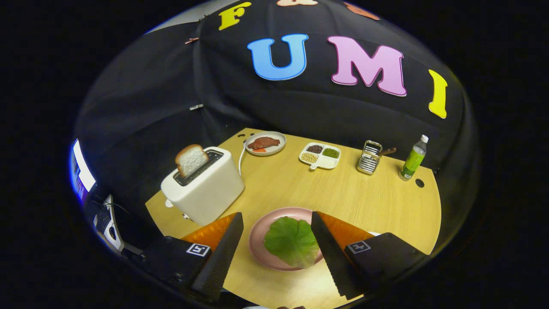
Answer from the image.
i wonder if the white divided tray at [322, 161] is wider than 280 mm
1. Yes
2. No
2
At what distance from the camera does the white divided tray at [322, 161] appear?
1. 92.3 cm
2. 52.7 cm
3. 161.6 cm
2
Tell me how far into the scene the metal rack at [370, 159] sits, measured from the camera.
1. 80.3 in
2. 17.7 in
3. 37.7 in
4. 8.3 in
2
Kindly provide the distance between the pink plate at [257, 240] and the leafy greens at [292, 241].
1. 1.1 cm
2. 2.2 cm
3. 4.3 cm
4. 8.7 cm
4
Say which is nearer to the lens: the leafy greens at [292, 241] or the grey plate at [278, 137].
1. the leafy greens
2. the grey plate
1
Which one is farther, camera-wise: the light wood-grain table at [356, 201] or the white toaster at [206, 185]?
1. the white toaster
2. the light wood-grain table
2
